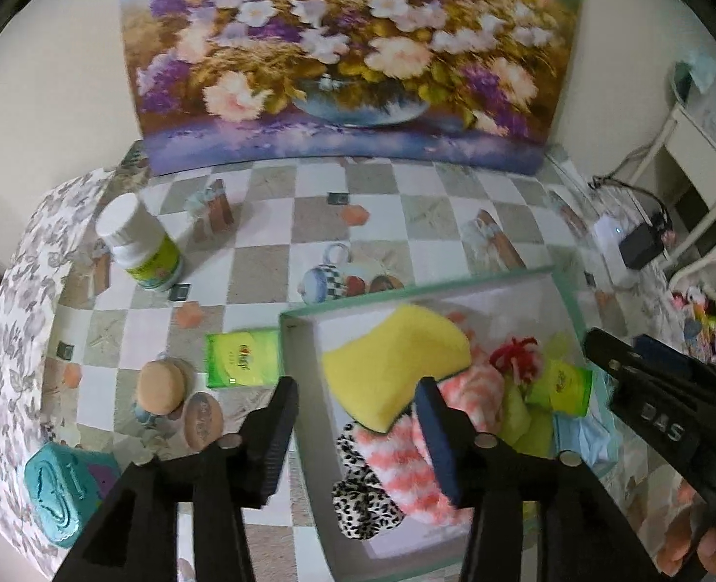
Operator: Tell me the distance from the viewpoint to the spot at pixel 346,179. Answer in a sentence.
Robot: The photo places the spot at pixel 346,179 at a depth of 14.0 inches.
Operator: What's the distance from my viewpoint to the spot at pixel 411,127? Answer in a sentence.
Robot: Relative to the camera, the spot at pixel 411,127 sits at a depth of 13.8 inches.
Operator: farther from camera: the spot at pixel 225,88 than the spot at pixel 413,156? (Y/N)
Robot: N.
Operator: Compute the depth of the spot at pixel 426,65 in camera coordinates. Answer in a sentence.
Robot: From the viewpoint of this photo, the spot at pixel 426,65 is 11.2 inches away.
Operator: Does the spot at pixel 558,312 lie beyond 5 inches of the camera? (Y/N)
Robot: Y.
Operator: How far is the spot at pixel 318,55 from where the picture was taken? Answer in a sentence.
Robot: The camera sees the spot at pixel 318,55 at a depth of 10.6 inches.
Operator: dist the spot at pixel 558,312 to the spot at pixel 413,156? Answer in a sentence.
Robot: As the crow flies, the spot at pixel 558,312 to the spot at pixel 413,156 is 10.8 inches.
